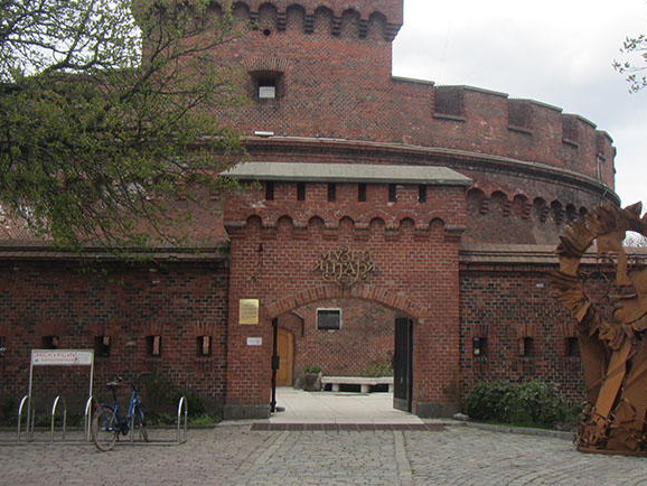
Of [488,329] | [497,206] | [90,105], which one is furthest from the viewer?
[497,206]

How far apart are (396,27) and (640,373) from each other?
48.5ft

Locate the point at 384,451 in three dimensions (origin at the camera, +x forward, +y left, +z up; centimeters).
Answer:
(1226, -87, -294)

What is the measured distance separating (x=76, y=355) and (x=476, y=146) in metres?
13.8

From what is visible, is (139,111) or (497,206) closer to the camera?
(139,111)

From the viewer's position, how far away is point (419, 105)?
24049 mm

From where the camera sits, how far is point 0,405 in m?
16.1

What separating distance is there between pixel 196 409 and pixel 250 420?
3.25 ft

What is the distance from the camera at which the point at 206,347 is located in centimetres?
1642

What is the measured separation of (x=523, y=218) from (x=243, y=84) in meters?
8.93

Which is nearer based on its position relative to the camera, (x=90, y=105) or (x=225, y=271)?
(x=90, y=105)

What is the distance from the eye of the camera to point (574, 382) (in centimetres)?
1636

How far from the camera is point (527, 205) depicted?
81.9 feet

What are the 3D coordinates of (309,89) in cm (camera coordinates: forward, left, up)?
(2355, 37, 421)

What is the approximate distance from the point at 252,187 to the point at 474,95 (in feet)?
34.5

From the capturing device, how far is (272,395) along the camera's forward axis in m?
17.0

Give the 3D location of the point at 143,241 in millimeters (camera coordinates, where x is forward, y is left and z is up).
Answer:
(14767, 2985, 39)

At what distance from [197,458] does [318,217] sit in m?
6.06

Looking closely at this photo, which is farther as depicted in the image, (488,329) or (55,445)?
(488,329)

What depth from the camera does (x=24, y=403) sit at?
1542cm

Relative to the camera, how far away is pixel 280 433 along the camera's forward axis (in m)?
14.6

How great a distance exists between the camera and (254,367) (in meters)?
16.2

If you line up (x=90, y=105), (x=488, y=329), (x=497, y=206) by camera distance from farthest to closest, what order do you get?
(x=497, y=206), (x=488, y=329), (x=90, y=105)
